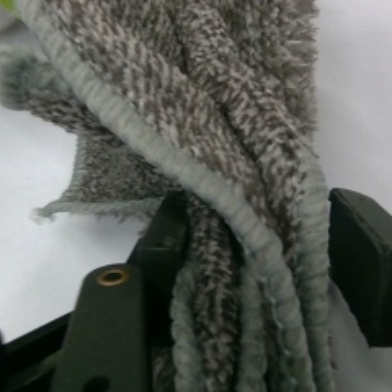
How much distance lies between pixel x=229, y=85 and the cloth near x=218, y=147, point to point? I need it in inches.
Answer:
0.6 in
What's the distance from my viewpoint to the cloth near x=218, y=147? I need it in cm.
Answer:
7.6 cm
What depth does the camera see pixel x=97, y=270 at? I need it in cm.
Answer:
7.3 cm
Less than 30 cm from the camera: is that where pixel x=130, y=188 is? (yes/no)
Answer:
yes
